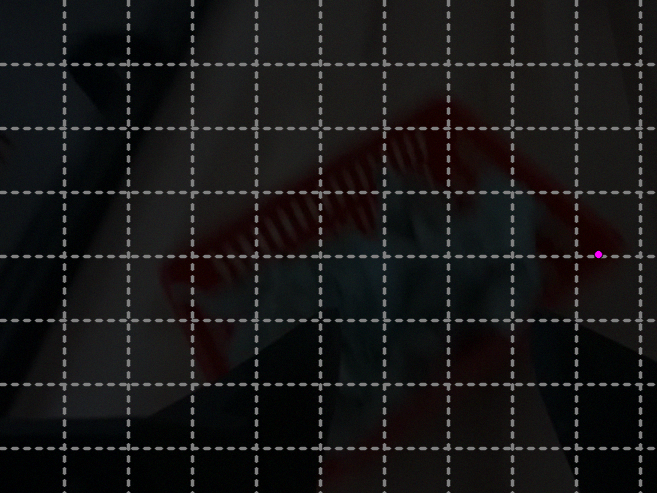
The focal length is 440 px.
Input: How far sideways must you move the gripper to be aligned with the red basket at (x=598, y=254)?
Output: Roughly 7cm to the right for the red basket at (x=598, y=254).
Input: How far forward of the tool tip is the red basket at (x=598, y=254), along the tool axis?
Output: 6cm in the pointing direction.
